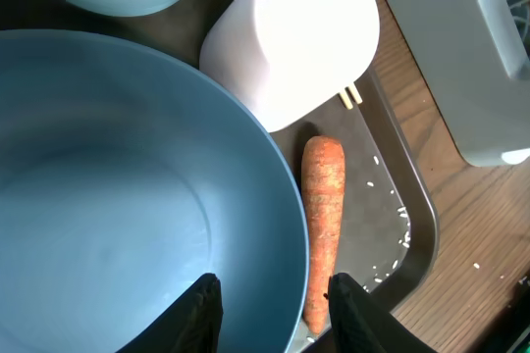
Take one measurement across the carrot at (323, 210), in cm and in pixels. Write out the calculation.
Actual span: about 12.5 cm
Edges: (323, 135), (323, 329)
Span in pixels = 329 - 135 = 194 px
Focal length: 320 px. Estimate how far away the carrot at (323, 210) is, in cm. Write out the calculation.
Distance = focal length * actual span / span in pixels = 320 * 12.5 / 194 = 20.6 cm
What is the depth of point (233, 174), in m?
0.178
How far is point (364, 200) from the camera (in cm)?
23.0
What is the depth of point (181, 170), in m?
0.185
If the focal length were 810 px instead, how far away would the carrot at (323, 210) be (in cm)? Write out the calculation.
Distance = focal length * actual span / span in pixels = 810 * 12.5 / 194 = 52.2 cm
